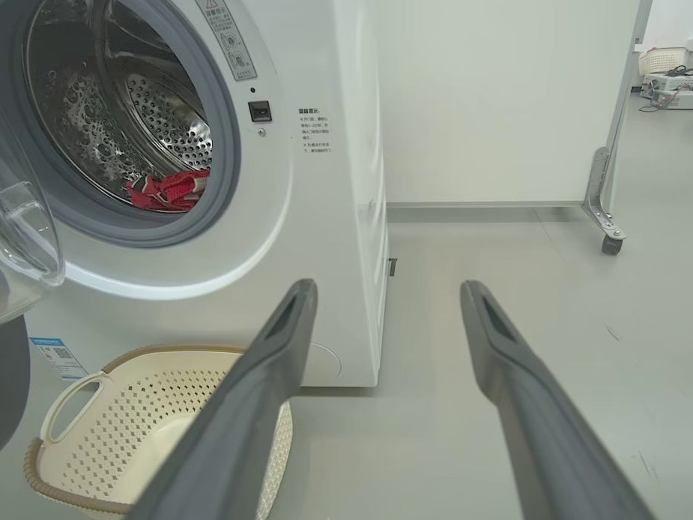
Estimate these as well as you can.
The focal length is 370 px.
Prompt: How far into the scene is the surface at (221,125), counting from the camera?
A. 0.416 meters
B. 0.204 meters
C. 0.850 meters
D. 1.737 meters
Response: A

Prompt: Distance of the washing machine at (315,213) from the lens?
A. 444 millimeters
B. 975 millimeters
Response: A

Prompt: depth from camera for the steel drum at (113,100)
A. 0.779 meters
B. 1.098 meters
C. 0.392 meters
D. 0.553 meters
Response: A

